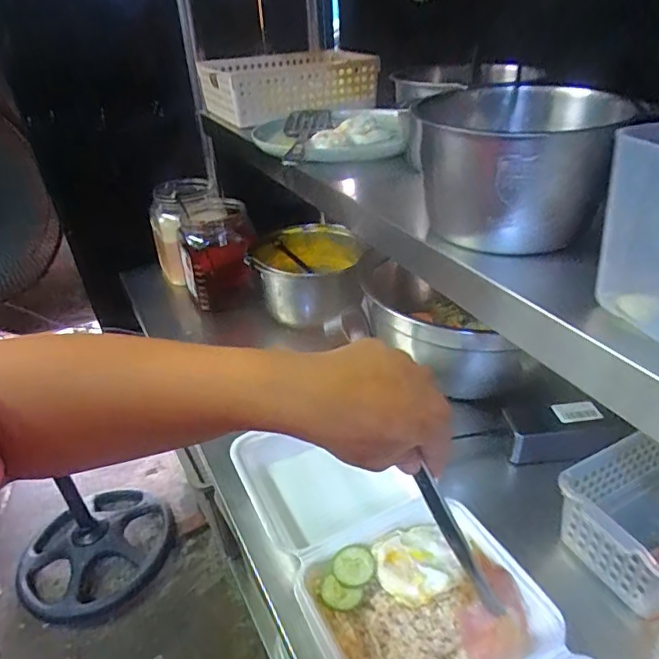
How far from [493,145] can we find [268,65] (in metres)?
0.753

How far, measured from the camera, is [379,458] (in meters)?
0.303

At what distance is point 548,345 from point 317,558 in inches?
11.39

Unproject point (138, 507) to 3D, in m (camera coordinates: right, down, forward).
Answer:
(-0.544, 0.508, 1.465)

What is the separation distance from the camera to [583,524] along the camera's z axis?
19.21 inches

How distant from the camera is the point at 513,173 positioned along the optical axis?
371 mm

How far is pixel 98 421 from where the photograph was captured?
28.4 cm

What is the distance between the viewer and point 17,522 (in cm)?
144.0

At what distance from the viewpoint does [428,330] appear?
2.116ft

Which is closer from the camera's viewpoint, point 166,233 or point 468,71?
point 468,71

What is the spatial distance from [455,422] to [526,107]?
401 mm

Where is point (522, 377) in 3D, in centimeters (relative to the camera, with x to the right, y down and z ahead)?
(24.2, 6.0, 64.4)

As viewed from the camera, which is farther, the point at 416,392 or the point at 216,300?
the point at 216,300

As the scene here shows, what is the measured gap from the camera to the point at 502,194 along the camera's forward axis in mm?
385

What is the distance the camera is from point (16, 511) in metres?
1.465

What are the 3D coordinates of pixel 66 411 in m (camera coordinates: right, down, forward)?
(-0.143, 0.045, 0.280)

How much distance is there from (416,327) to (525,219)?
26.4cm

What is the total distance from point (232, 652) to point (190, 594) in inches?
7.71

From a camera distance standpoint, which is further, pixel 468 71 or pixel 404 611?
pixel 468 71

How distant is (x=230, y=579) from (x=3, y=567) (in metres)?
0.601

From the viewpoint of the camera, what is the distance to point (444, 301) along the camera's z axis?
32.50 inches

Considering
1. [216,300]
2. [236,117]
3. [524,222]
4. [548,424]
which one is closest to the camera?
[524,222]

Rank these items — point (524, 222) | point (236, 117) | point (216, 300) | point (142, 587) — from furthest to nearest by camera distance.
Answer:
point (142, 587) > point (216, 300) > point (236, 117) > point (524, 222)
